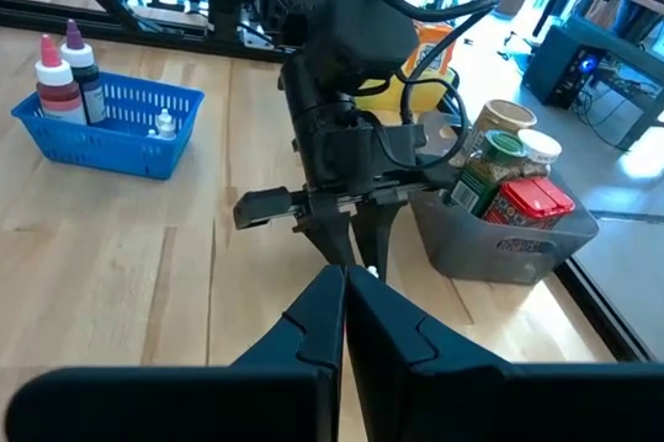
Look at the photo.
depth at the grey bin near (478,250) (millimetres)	365
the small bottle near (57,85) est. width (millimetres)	32
